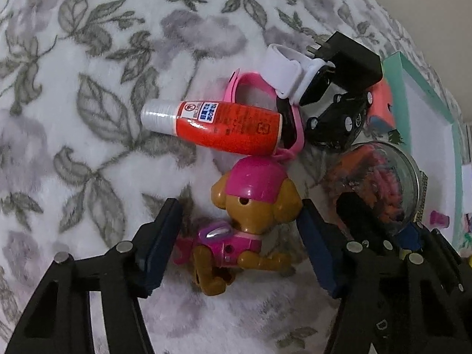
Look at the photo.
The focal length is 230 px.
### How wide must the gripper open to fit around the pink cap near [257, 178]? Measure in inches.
1.1 in

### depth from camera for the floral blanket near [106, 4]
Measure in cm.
13.3 cm

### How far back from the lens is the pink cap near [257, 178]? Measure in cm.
11.0 cm

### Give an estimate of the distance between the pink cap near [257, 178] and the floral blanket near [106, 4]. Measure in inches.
6.9 in

